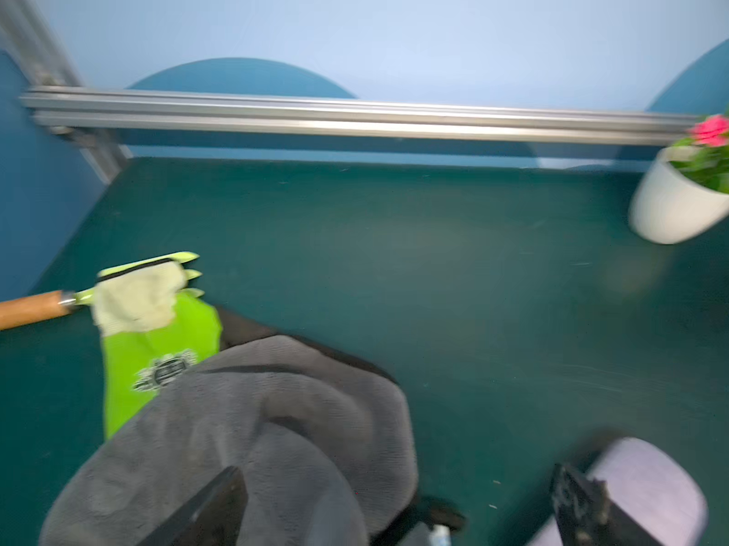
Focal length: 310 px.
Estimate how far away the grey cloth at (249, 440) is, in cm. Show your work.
Actual size: about 20.3 cm
Opposite edges: (108, 440), (412, 440)
Apparent size = 412 - 108 = 304 px
Depth = focal length * actual size / apparent size = 310 * 20.3 / 304 = 20.7 cm
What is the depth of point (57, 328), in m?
0.280
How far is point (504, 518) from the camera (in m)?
0.218
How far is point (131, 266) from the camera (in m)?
0.313
